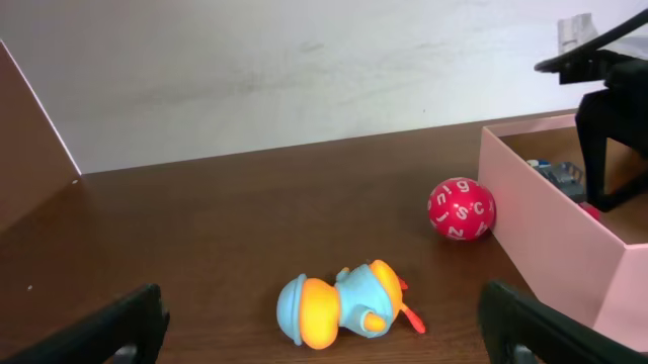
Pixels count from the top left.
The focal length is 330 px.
Q1. In terms of depth, which comes first from the camera: the point at column 318, row 193 or the point at column 525, row 183?
A1. The point at column 525, row 183.

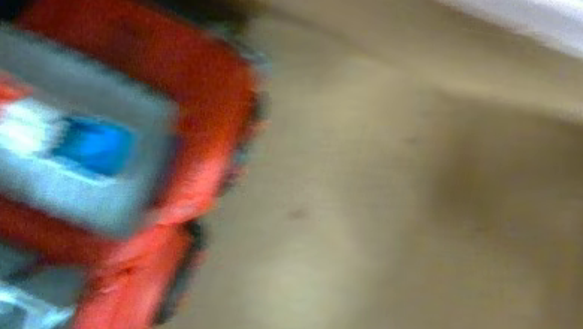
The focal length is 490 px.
Q2. In terms of depth, which comes first from the camera: the point at column 372, row 277 or the point at column 189, row 129?
A2. The point at column 189, row 129.

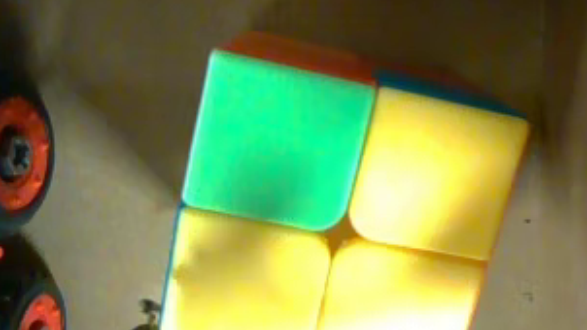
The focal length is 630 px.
Q3. In terms of depth, which comes first from the camera: the point at column 448, row 226 or the point at column 549, row 165?
A3. The point at column 448, row 226.

